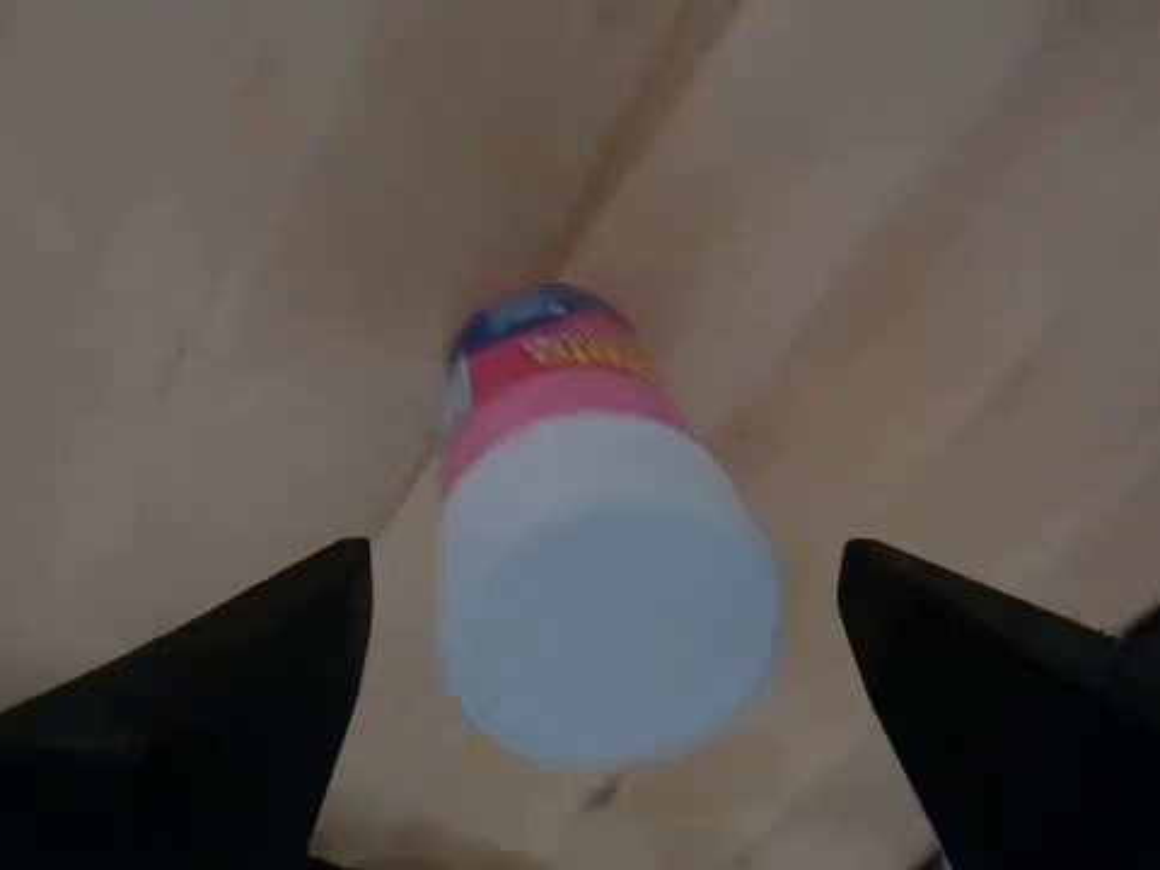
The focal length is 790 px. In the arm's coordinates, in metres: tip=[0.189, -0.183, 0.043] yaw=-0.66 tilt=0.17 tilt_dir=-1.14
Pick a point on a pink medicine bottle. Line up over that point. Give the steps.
Pink medicine bottle: pixel (598, 581)
Spot straight below the gripper: (616, 579)
Error right in the picture ≈ -0.007 m
Error up in the picture ≈ 0.014 m
Picture right, in the arm's axes = (cos(yaw), sin(yaw)) = (cos(-0.66), sin(-0.66)) = (0.790, -0.613)
Picture up, in the arm's axes = (-sin(yaw), cos(yaw)) = (0.613, 0.790)
Move = error right * picture right + error up * picture up = -0.007 * (0.790, -0.613) + 0.014 * (0.613, 0.790) = (0.003, 0.015) m
Target = tip + move = (0.189, -0.183) + (0.003, 0.015) = (0.192, -0.168) m
Length of the move = sqrt(0.003^2 + 0.015^2) = 0.015 m
Lined up already (within 0.02 m)? 0.015 < 0.02, so yes
